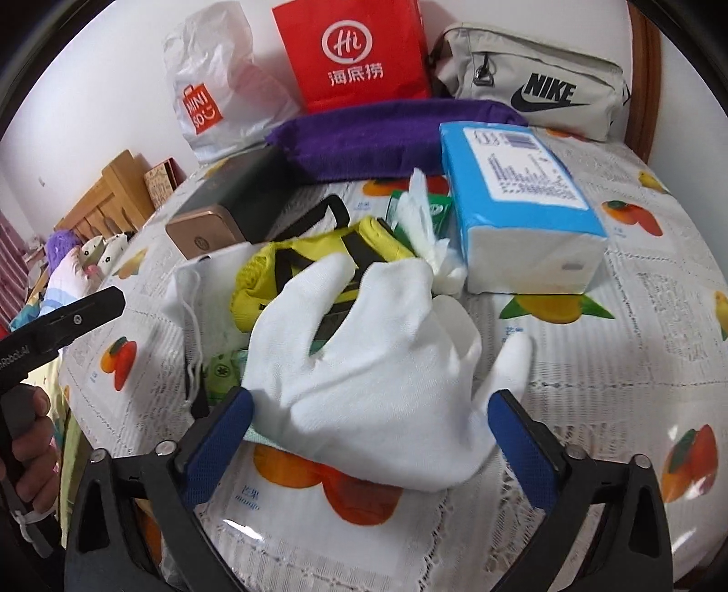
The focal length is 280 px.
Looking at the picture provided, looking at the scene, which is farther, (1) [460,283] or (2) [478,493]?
(1) [460,283]

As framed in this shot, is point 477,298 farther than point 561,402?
Yes

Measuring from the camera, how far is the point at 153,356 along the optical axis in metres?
0.189

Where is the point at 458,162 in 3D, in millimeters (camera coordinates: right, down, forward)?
(58, -98, 160)

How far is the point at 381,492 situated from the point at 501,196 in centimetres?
16.4

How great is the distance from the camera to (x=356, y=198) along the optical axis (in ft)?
0.838

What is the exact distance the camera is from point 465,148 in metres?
0.170

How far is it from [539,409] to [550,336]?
4.5cm

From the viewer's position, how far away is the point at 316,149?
35.1 centimetres

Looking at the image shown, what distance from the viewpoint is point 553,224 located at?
0.385 ft

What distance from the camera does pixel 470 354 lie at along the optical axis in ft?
0.410

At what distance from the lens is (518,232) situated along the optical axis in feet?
0.402

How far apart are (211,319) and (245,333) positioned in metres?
0.030

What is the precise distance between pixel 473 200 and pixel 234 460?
0.198 m

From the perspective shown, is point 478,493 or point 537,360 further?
point 537,360

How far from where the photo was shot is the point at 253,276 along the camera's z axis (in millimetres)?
138

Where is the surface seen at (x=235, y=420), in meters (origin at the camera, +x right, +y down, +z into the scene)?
(-0.048, 0.039, 0.086)

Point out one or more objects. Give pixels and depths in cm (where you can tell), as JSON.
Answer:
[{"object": "fruit-print table cover", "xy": [614, 364]}, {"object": "yellow mesh pouch", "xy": [291, 268]}, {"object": "white face mask", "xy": [200, 282], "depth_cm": 16.7}, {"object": "white cloth glove", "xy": [378, 364], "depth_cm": 9.9}, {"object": "blue tissue pack", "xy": [513, 200], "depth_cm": 12.9}]
